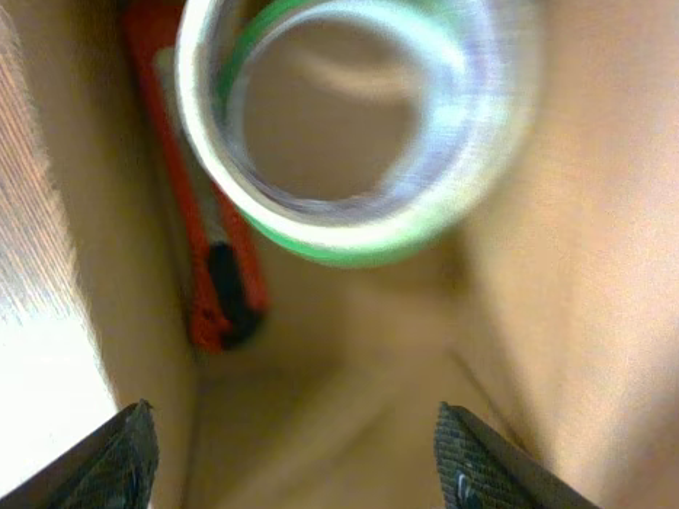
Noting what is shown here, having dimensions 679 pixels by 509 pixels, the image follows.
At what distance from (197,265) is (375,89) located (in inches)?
4.30

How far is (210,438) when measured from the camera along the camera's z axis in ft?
0.67

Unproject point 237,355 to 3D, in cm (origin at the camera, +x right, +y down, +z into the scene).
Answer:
(-5.1, 5.0, 23.2)

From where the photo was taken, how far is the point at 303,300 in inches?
9.02

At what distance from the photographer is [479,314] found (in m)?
0.23

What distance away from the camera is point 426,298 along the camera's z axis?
24.1 centimetres

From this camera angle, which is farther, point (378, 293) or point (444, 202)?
point (378, 293)

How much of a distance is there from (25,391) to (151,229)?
11.9cm

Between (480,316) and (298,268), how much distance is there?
91mm

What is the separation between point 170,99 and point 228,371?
132 mm

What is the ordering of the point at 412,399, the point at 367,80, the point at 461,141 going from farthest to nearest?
the point at 412,399
the point at 367,80
the point at 461,141

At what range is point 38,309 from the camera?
0.21 meters

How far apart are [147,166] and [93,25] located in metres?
0.05

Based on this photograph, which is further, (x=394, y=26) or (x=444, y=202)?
(x=394, y=26)

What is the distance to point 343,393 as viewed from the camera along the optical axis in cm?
22.8

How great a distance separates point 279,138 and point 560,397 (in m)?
0.15

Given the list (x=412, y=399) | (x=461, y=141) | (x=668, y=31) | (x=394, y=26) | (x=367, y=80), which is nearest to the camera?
(x=668, y=31)

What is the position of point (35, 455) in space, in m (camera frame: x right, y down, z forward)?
(-0.160, 0.106, 0.233)

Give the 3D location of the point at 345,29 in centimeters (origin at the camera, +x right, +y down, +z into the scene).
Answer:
(0.2, -9.1, 19.1)

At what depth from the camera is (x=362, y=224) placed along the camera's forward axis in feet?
0.47

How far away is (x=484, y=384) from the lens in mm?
232

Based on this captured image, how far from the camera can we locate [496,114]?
0.14 m

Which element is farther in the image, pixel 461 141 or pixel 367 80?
pixel 367 80
